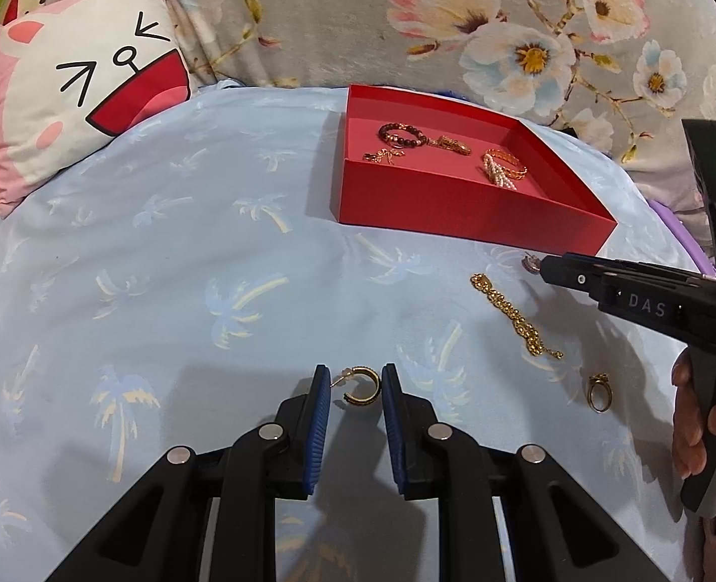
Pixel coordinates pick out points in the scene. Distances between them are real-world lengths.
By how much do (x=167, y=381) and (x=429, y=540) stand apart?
0.132 meters

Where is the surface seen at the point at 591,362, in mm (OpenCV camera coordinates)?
(153, 46, 155)

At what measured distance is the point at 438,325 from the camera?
16.1 cm

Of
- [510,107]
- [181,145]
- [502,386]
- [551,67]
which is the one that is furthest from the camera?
[510,107]

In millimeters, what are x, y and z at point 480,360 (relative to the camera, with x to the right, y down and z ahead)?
(64, 36, 149)

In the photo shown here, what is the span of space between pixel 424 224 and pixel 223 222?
13.9 centimetres

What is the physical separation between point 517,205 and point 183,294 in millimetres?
220

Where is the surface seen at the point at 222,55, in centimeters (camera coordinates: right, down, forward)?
(-23.9, -41.9, 38.9)

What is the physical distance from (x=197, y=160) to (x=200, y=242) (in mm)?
137

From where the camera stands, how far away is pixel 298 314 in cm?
15.4

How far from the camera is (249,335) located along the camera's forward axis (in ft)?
0.465

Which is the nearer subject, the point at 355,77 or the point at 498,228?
the point at 498,228

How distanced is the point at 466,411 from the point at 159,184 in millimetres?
290

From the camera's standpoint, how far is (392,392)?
98 millimetres

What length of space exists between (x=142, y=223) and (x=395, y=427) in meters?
0.221

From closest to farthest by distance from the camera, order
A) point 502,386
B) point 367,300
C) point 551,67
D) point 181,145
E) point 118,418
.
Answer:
point 118,418 < point 502,386 < point 367,300 < point 181,145 < point 551,67

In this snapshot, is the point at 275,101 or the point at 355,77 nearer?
the point at 275,101

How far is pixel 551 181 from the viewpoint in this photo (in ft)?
0.955

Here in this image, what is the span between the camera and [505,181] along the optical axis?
284 mm

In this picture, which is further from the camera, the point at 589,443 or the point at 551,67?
the point at 551,67

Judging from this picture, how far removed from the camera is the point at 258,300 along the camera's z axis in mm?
156

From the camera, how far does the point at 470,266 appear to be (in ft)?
0.651

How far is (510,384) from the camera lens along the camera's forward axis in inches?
5.55
